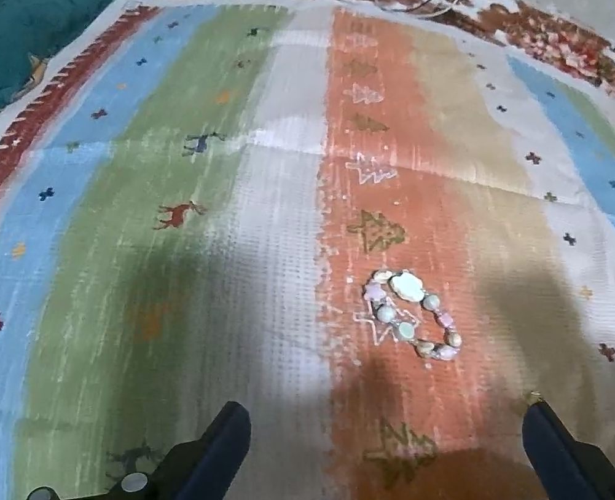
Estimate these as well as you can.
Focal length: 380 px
[INFO] Euclidean point (x=295, y=478)–point (x=129, y=130) (cm): 31.0
[INFO] point (x=489, y=328) distance to camera (cm): 22.7
[INFO] real distance point (x=63, y=260) to point (x=441, y=495) (cm): 27.8
[INFO] point (x=241, y=148)–point (x=489, y=328) distance (cm): 23.5
[INFO] point (x=295, y=478) observed depth (cm): 16.1
[INFO] point (x=63, y=260) distance from lens (cm): 22.4
